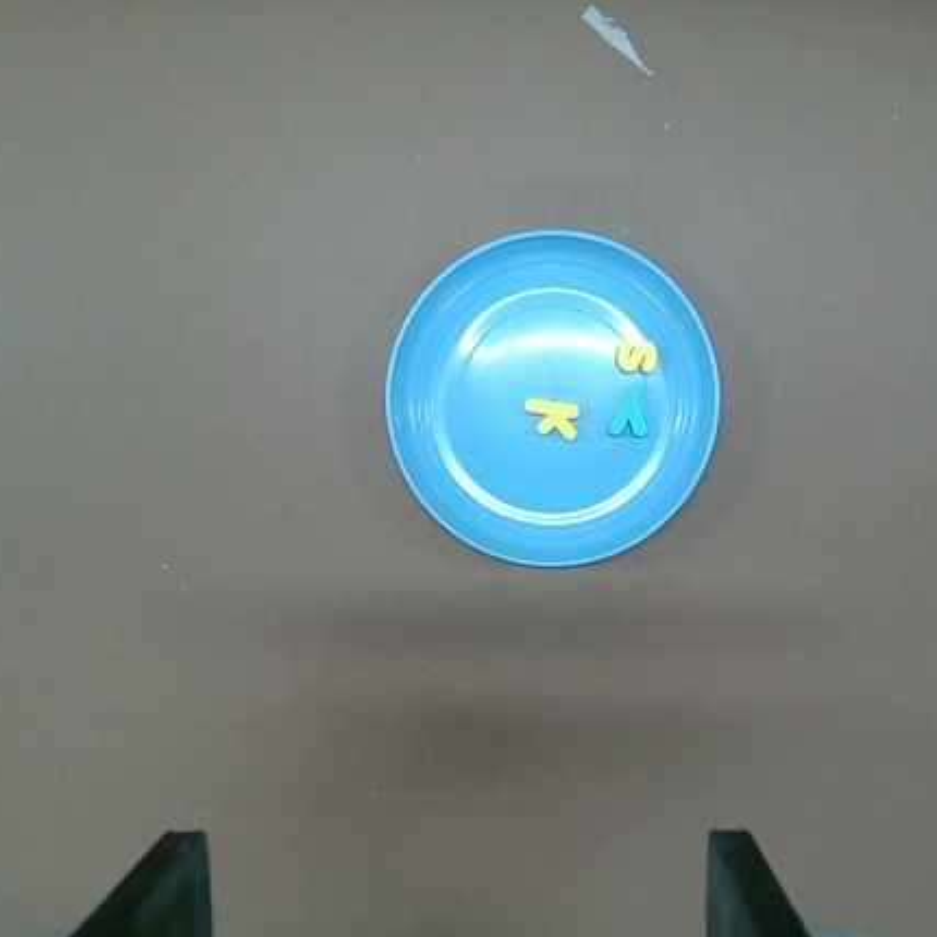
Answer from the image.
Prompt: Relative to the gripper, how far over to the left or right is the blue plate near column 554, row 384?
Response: 34mm right

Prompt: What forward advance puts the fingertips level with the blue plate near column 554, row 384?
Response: 363mm

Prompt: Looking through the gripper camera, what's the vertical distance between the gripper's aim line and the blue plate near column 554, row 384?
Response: 120mm up

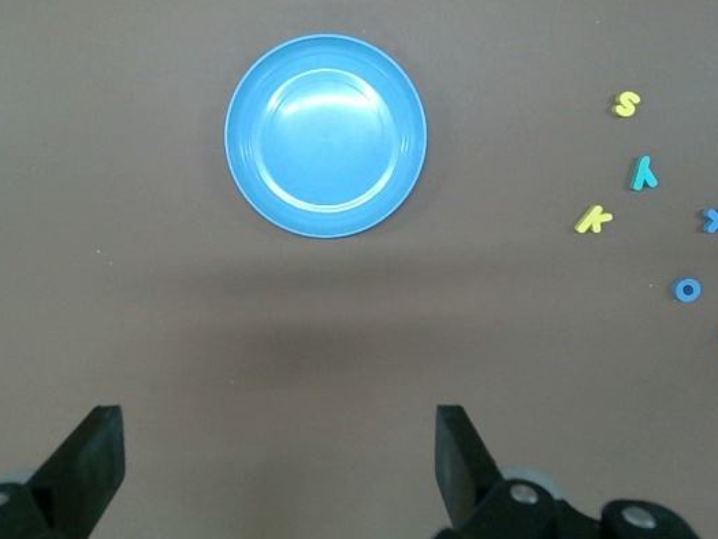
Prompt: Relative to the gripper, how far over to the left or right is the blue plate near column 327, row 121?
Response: 22mm right

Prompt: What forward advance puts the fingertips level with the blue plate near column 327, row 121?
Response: 380mm

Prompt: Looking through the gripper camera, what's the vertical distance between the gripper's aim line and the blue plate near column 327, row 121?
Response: 125mm up

